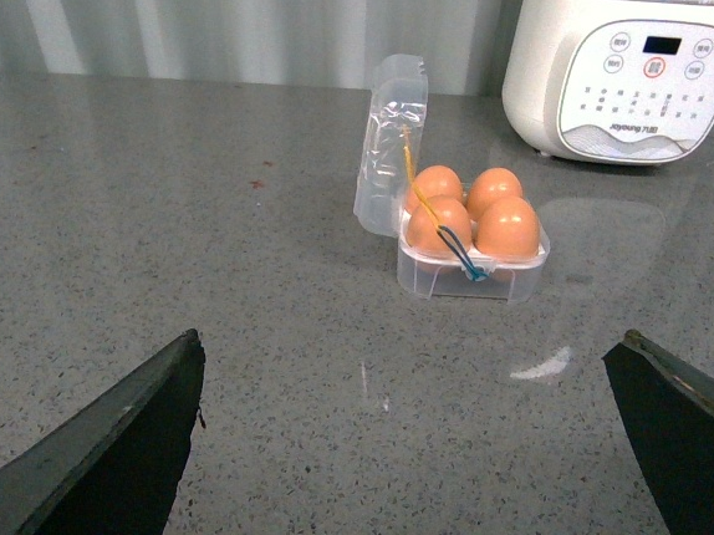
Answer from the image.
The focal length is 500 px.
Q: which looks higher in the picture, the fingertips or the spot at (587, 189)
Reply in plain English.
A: In the picture, the spot at (587, 189) appears higher than the fingertips.
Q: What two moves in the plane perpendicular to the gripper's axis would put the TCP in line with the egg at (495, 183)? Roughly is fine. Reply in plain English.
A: The alignment correction needed for the egg at (495, 183) in the gripper frame is 9 centimeters right and 7 centimeters down.
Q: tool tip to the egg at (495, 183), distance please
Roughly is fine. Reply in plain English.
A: The egg at (495, 183) is located 27 centimeters from the end effector's fingertips.
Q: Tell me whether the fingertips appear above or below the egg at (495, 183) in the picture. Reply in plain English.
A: In the picture, the fingertips are below the egg at (495, 183).
